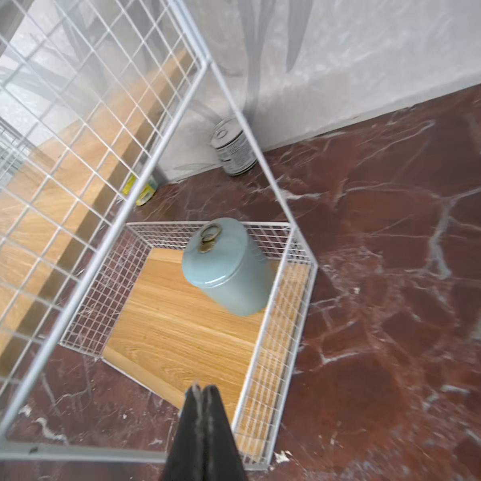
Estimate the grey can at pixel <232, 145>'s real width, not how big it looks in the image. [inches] 2.2 in
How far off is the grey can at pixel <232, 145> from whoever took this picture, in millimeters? 439 mm
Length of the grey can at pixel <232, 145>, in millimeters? 96 mm
